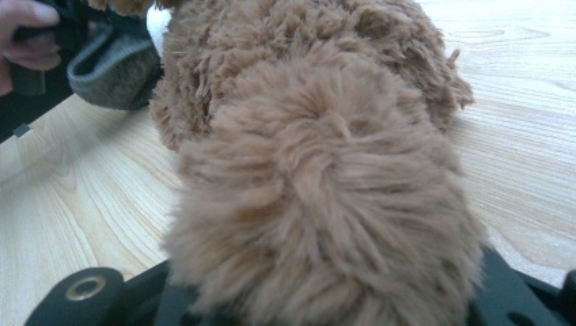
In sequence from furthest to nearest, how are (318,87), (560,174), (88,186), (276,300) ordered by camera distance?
(88,186)
(560,174)
(318,87)
(276,300)

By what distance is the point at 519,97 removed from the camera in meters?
0.169

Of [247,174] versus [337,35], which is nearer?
[247,174]

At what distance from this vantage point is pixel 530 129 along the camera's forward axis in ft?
0.502

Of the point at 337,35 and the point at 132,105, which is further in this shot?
the point at 132,105

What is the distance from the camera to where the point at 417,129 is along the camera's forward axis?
72 millimetres

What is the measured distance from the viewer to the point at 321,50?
8.7cm

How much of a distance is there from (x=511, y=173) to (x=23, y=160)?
514 millimetres

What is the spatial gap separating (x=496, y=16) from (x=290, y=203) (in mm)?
262

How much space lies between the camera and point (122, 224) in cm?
22.0

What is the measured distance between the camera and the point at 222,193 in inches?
2.51

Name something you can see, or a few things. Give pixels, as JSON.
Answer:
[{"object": "hat", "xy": [114, 67]}]

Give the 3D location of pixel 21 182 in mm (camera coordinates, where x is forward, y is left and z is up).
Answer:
(339, 308, -23)

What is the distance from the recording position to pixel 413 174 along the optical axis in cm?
6.4

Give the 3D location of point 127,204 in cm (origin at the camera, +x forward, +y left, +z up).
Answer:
(23.5, 12.8, -3.3)

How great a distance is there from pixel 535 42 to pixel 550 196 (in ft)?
0.407

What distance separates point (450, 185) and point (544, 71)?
6.77 inches

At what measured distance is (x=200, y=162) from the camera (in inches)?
2.72
